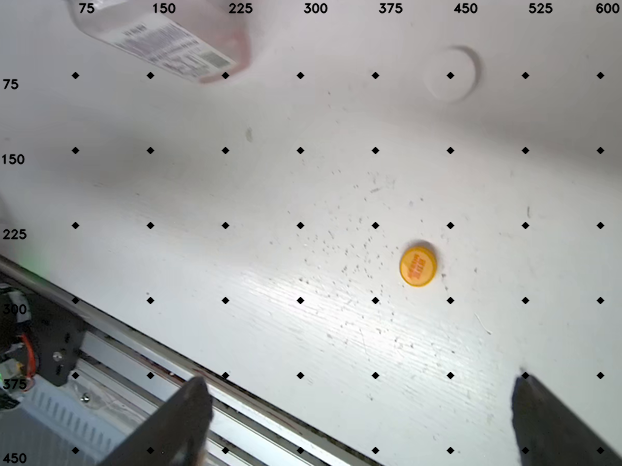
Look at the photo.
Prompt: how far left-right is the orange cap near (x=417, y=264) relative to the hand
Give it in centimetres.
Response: right by 4.3 cm

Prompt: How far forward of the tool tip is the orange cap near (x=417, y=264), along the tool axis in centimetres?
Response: about 16.4 cm

